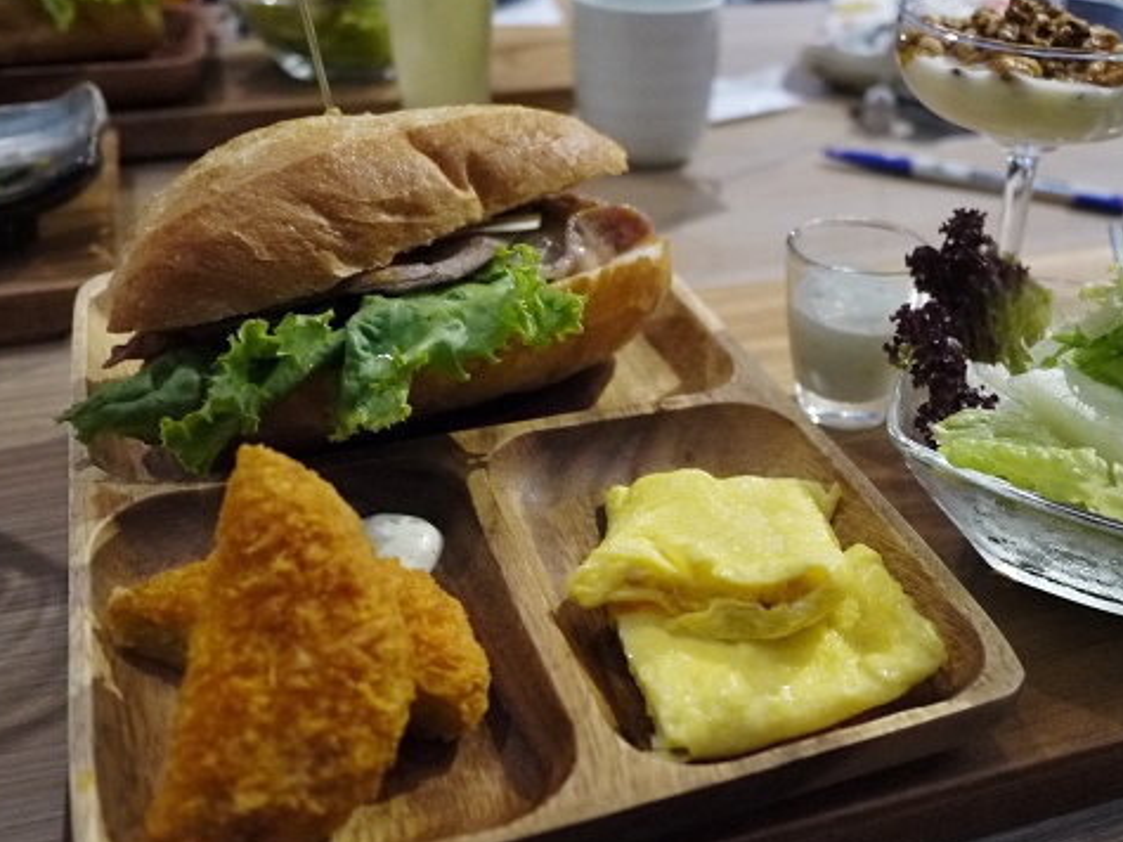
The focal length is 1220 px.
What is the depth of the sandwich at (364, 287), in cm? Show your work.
Edge pixels: (62, 414), (665, 248)
True size ≈ 17.8 cm
Size in pixels = √((665 - 62)² + (414 - 248)²) = 625 px
Depth = focal length · true size / size in pixels = 1220 · 17.8 / 625 = 34.7 cm
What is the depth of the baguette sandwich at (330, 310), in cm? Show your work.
Edge pixels: (63, 415), (672, 271)
True size ≈ 17.8 cm
Size in pixels = √((672 - 63)² + (415 - 271)²) = 626 px
Depth = focal length · true size / size in pixels = 1220 · 17.8 / 626 = 34.7 cm
